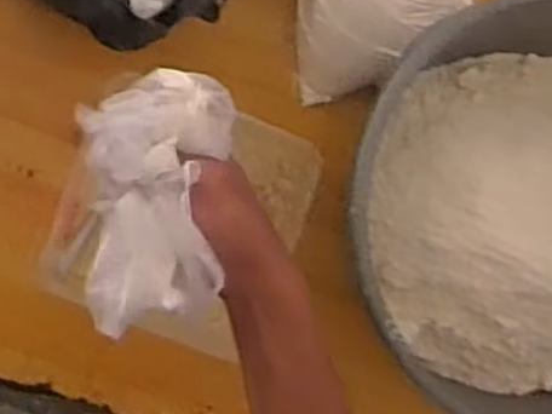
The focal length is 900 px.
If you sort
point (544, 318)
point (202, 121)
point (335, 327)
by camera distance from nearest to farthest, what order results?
point (202, 121) < point (544, 318) < point (335, 327)

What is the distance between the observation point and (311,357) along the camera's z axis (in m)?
0.557

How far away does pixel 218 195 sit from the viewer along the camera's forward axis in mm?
540

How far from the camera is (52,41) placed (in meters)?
0.813

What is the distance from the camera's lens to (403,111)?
880 mm

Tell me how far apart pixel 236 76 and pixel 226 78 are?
1.0 cm

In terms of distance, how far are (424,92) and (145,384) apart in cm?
38.7

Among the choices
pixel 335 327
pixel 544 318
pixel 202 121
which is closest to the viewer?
pixel 202 121

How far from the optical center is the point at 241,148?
83.0cm

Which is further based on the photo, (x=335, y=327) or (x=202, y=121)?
(x=335, y=327)

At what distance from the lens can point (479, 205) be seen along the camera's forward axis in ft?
2.670

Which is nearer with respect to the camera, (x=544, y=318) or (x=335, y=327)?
(x=544, y=318)

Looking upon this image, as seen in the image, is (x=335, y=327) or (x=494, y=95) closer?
(x=494, y=95)

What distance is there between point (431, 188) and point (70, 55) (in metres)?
0.348

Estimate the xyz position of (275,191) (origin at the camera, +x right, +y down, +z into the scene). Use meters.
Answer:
(-0.004, -0.015, 0.866)

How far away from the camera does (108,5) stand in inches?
26.33

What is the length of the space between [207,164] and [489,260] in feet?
1.174

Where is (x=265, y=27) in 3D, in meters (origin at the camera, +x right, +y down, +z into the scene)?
(-0.012, -0.180, 0.894)

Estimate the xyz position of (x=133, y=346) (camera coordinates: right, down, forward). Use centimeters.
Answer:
(-13.9, 13.4, 86.2)

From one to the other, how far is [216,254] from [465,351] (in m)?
0.386

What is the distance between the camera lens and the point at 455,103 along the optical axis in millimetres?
880

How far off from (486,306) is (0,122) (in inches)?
18.27

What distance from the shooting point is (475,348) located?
85.7 cm
